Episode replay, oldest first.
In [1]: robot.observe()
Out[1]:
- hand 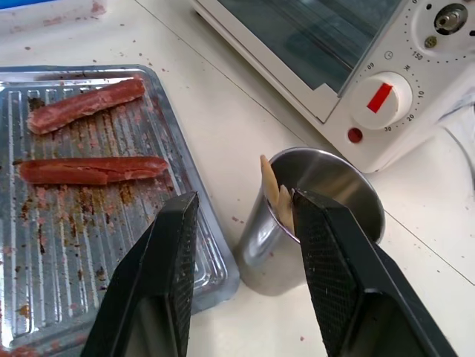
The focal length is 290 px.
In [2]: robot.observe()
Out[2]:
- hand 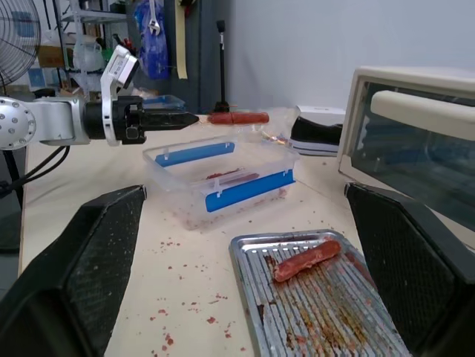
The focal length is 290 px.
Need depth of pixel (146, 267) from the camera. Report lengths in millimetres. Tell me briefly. Looks like 298 mm.
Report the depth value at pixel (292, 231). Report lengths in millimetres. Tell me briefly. Roughly 370 mm from the viewpoint.
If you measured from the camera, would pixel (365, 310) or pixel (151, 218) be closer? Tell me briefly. That's pixel (365, 310).
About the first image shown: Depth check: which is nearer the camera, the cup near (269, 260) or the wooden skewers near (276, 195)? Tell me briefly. The nearer one is the wooden skewers.
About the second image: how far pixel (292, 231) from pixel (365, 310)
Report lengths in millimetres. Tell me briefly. approx 131 mm
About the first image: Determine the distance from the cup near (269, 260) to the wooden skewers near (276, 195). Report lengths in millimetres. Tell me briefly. Around 43 mm, point to point.
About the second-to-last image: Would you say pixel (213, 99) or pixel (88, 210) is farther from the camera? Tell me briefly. Pixel (213, 99) is deeper.
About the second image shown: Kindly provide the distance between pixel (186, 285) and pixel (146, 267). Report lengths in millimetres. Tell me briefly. approx 48 mm
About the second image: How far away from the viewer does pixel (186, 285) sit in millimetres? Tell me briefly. Around 279 mm.
